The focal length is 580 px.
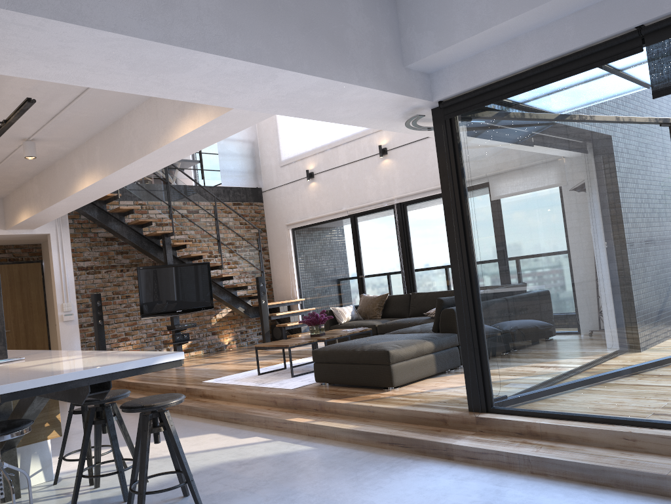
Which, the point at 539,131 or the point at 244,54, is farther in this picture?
the point at 539,131

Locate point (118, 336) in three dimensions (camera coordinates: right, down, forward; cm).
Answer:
(-337, 117, 905)

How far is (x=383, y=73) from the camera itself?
347 cm

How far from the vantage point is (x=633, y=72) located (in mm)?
3058

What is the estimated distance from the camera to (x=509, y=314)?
3.66 meters

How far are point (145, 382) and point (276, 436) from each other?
3257mm

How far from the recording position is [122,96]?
4.75 meters

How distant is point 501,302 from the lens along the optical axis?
146 inches

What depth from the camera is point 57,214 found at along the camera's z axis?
288 inches

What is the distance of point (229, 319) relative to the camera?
10.5 m

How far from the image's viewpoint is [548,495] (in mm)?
2858

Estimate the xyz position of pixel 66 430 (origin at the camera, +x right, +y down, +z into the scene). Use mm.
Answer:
(-1878, 1184, 4057)

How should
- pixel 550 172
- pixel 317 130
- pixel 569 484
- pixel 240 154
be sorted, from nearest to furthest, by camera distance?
1. pixel 569 484
2. pixel 550 172
3. pixel 317 130
4. pixel 240 154

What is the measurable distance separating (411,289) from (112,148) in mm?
4906

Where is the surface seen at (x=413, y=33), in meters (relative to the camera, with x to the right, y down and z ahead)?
(0.47, -1.39, 3.55)

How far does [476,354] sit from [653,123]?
171 cm

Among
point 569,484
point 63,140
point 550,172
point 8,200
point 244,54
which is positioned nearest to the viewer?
point 244,54

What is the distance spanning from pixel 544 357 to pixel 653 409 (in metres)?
0.63

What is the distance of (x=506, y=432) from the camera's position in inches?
141

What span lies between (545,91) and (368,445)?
8.44 ft

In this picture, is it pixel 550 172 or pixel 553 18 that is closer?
pixel 553 18

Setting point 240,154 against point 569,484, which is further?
point 240,154

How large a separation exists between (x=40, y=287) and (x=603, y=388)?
370 inches
